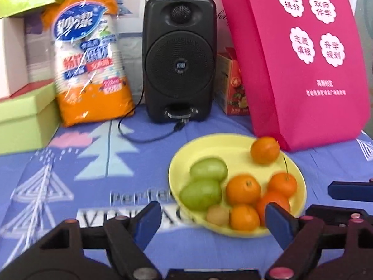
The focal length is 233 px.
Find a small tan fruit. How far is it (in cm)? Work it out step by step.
Position in the image: (218, 214)
Edges: (205, 215), (229, 215)
Apparent size = 229 − 205 = 24 px
Physical size ≈ 2.5 cm
Depth = focal length × physical size / apparent size = 233 × 2.5 / 24 = 24.3 cm
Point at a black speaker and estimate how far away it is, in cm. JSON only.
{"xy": [179, 59], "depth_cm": 36.7}
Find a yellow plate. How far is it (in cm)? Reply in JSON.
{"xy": [299, 196], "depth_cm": 28.9}
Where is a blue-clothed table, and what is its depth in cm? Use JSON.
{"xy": [48, 193], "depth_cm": 25.3}
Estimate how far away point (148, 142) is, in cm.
37.3
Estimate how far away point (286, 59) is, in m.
0.354
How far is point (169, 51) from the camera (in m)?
0.355
